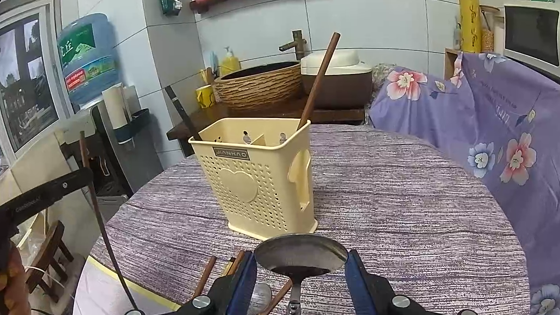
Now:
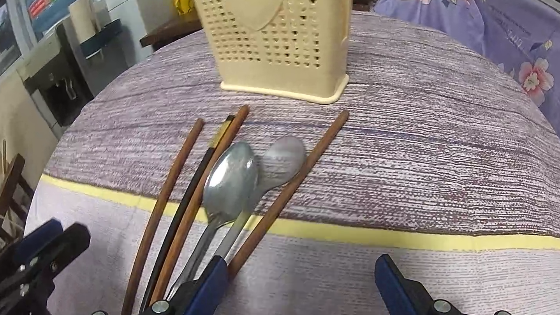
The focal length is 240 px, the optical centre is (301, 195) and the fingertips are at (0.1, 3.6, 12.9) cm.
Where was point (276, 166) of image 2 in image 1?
[256, 301]
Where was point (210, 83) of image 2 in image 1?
[221, 219]
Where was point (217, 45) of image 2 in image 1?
[222, 201]
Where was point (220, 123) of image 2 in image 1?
[226, 261]
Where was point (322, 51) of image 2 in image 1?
[287, 221]
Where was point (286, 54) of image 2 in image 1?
[266, 219]
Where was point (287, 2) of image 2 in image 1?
[260, 191]
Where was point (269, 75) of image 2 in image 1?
[257, 228]
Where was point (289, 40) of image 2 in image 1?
[266, 212]
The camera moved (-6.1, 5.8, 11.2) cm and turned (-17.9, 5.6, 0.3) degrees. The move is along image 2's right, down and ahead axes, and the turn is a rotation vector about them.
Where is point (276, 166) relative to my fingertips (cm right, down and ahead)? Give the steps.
In image 1: (256, 301)
Lens distortion: too large to triangulate
Depth by eye: about 15.6 cm
Right of the camera = (x - centre x) * depth / focal length = (276 - 301) * 15.6 / 240 = -1.6 cm
Down from the camera = (y - centre y) * depth / focal length = (166 - 195) * 15.6 / 240 = -1.9 cm
From the fingertips = (right, down, depth) - fingertips = (-1.6, -1.9, 15.6) - (0.1, 3.6, 12.9) = (-1.7, -5.5, 2.7) cm
Between the fingers? no
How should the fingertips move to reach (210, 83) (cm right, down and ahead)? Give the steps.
In image 1: (221, 219)
Lens distortion: too large to triangulate
Depth by eye: about 25.1 cm
Right of the camera: about -10.9 cm
Down from the camera: about -13.5 cm
From the fingertips = (right, down, depth) - fingertips = (-10.9, -13.5, 25.1) - (0.1, 3.6, 12.9) = (-11.0, -17.1, 12.2) cm
Between the fingers? no
